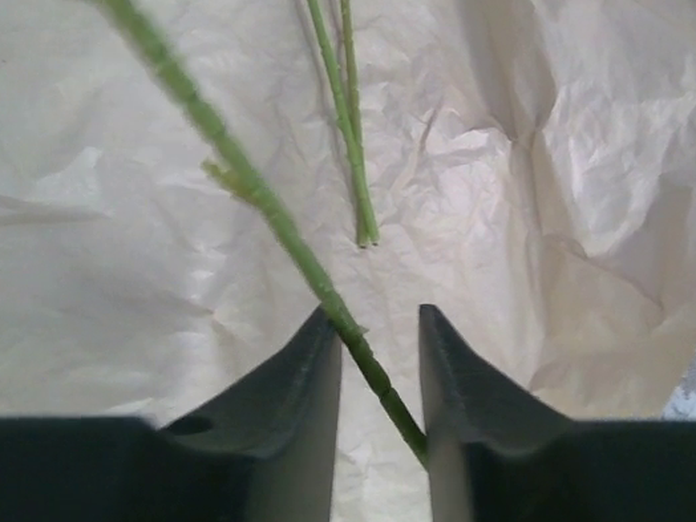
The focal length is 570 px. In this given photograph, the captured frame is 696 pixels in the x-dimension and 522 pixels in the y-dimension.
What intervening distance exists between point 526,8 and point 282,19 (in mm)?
132

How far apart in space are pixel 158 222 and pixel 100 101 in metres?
0.049

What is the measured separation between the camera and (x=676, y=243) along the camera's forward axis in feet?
0.959

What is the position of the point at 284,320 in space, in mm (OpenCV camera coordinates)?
(-28, 27, 260)

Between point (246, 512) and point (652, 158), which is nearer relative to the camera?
point (246, 512)

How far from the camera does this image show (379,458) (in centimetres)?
28.9

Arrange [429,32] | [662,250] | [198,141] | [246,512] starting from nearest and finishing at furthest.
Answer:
[246,512] < [198,141] < [662,250] < [429,32]

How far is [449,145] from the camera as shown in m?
0.313

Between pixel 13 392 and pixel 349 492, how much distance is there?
0.507 ft

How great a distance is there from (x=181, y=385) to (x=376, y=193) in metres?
0.139

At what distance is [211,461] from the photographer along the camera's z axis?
0.141 feet

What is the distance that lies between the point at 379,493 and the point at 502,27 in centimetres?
25.8

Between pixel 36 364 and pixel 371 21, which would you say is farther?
pixel 371 21

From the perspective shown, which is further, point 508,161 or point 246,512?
point 508,161

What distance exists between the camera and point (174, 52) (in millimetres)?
238

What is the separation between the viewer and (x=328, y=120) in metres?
0.282

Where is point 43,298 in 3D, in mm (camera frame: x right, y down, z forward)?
(-101, 12, 198)

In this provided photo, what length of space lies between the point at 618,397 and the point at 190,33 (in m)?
0.299

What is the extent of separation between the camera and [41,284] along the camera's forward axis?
0.198m

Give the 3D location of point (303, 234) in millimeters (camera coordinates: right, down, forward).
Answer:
(-20, -12, 268)

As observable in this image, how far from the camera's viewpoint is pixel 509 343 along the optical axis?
35.1cm

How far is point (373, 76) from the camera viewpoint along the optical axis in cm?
29.8

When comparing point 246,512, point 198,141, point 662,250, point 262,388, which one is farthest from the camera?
point 662,250
